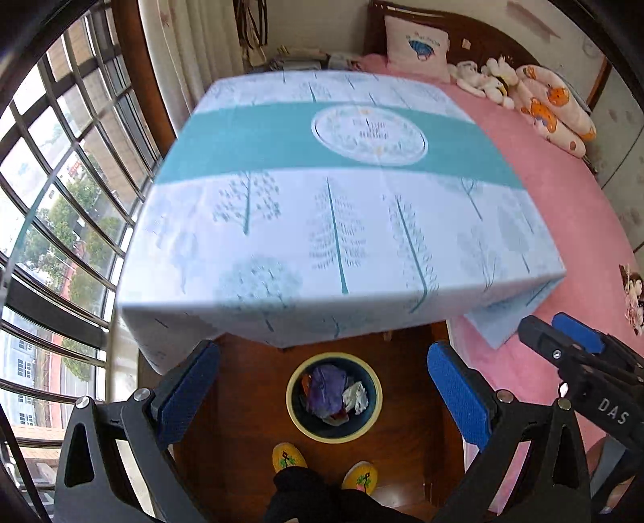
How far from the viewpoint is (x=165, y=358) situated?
31.6cm

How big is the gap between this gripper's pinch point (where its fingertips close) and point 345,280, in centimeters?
11.3

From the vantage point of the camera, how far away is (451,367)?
0.274 ft

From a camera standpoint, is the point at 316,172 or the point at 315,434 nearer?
the point at 316,172

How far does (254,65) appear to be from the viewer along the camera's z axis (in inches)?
31.56

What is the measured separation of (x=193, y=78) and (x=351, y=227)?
741mm

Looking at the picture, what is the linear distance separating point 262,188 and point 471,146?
1.299ft

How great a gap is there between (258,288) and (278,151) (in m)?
0.21

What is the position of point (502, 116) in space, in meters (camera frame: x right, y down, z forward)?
(0.918, -0.786, 0.814)

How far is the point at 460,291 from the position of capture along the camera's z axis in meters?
0.24

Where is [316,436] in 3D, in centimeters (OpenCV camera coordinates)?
(-0.9, 38.8, 49.2)

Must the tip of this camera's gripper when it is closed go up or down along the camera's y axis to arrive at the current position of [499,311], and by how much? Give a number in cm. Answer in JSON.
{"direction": "down", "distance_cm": 4.0}

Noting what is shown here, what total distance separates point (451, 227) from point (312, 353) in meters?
0.67

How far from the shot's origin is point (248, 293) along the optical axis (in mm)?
228

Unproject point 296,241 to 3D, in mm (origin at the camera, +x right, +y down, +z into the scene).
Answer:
(-26, -31, 256)

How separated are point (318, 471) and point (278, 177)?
85.7 centimetres

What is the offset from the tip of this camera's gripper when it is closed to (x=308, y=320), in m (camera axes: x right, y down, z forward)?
(-0.012, 0.017, 0.130)

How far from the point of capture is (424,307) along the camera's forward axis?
10.56 inches

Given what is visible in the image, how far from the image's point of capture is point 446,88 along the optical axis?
84.1 centimetres

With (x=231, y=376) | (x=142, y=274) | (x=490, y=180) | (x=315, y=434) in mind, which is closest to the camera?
(x=142, y=274)

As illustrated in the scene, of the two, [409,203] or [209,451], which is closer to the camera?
[409,203]

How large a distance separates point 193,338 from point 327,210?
26.7 centimetres

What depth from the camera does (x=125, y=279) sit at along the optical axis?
0.23m

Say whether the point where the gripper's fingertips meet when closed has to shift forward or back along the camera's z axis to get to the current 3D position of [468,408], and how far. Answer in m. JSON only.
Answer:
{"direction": "back", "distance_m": 0.064}

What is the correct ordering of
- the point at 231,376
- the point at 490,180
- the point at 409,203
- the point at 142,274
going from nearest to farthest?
the point at 142,274
the point at 409,203
the point at 490,180
the point at 231,376

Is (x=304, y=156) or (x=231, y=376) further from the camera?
(x=231, y=376)

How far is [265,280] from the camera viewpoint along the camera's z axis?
235 millimetres
